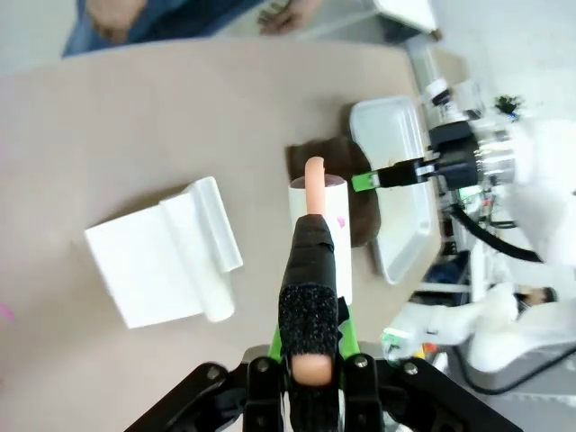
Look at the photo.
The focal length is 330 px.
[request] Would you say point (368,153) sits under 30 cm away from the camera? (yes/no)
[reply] no
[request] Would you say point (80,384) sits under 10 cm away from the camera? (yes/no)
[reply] no
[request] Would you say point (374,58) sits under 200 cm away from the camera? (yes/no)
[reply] yes
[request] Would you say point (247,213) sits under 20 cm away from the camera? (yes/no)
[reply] no
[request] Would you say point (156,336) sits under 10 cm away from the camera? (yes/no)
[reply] no
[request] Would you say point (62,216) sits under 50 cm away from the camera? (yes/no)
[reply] yes
